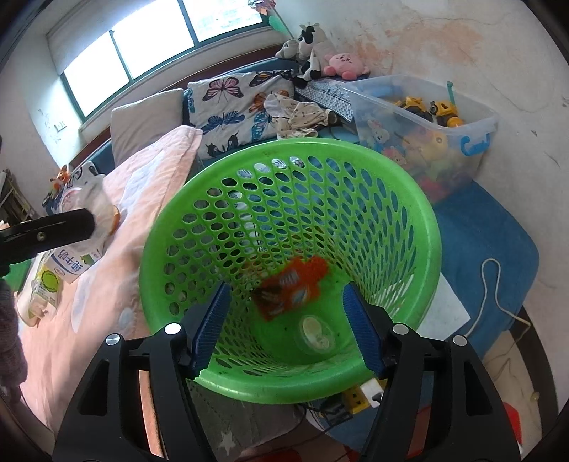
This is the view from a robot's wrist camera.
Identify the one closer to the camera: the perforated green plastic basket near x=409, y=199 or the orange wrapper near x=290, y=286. Looks like the perforated green plastic basket.
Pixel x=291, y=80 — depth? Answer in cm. Somewhere near 100.2 cm.
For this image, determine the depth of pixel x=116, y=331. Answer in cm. Roughly 14.7 cm from the viewpoint.
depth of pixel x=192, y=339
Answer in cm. Around 7.0 cm.
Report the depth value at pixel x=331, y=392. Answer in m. 0.091 m, roughly.
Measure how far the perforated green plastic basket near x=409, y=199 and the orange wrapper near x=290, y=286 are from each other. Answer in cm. approx 24.3 cm
